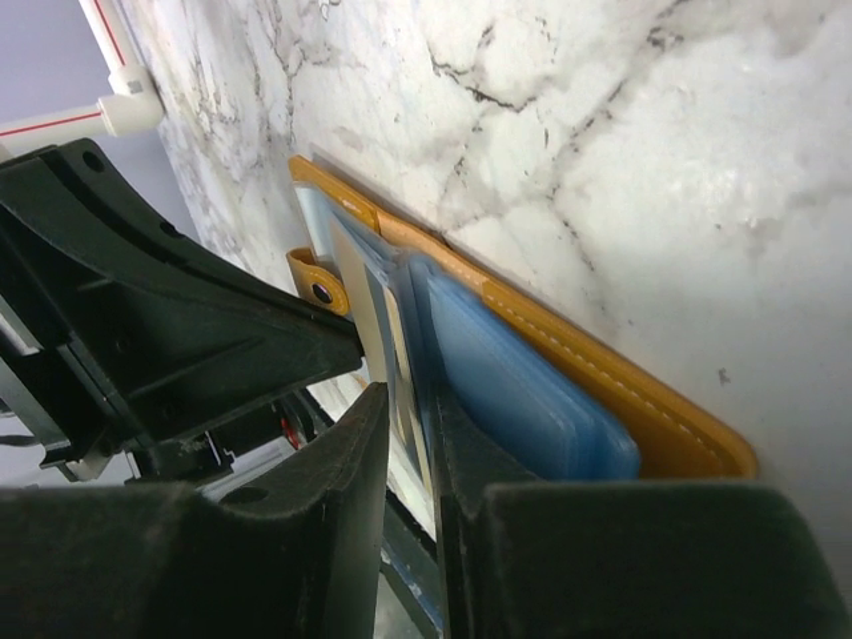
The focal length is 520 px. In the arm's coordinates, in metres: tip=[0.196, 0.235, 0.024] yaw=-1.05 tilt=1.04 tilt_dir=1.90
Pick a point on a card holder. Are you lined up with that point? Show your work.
Card holder: pixel (682, 439)
Going straight down, the gripper lands at: (408, 391)
Error right in the image ≈ 0.068 m
Error up in the image ≈ 0.046 m (as if seen from straight overhead; perspective puts the point's pixel below the landing spot)
Image right, in the arm's axes = (cos(yaw), sin(yaw)) = (cos(-1.05), sin(-1.05)) = (0.498, -0.867)
Image up, in the arm's axes = (-sin(yaw), cos(yaw)) = (0.867, 0.498)
Move = error right · image right + error up · image up = 0.068 · (0.498, -0.867) + 0.046 · (0.867, 0.498) = (0.074, -0.036) m
New position = tip + move = (0.196, 0.235) + (0.074, -0.036) = (0.270, 0.199) m
Distance to move = √(0.074² + (-0.036)²) = 0.082 m
Lined up (within 0.02 m)? 0.082 ≥ 0.02, so no
